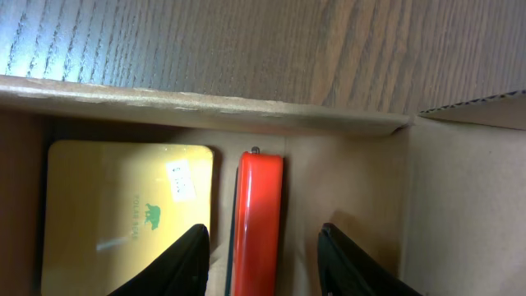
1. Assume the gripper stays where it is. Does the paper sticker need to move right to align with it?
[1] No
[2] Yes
[2] Yes
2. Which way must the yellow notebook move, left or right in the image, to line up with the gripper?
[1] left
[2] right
[2] right
